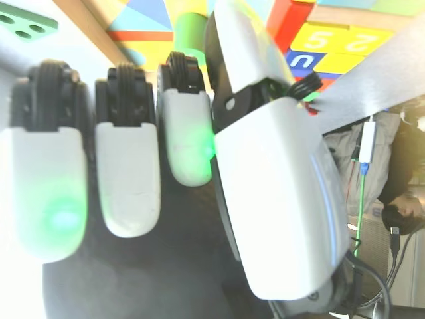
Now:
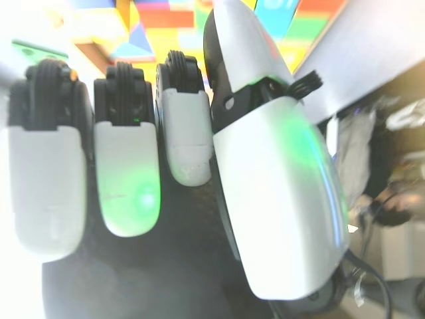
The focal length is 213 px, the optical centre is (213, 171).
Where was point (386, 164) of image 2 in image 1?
[408, 168]
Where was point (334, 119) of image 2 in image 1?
[371, 119]
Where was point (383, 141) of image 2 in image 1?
[407, 143]
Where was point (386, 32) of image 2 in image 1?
out of view
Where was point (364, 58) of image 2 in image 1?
out of view
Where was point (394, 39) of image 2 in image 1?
out of view
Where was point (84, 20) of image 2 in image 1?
out of view
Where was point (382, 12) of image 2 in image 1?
out of view
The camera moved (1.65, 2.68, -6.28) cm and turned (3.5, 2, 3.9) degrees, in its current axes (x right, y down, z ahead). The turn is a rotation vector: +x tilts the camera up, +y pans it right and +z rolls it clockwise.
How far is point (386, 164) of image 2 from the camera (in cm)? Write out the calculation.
Match in image 1: (408, 168)
Lens distortion: too large to triangulate
Estimated depth ≈ 148.7 cm
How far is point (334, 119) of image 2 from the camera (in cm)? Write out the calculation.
Match in image 1: (371, 119)
Lens distortion: too large to triangulate
Estimated depth ≈ 54.4 cm
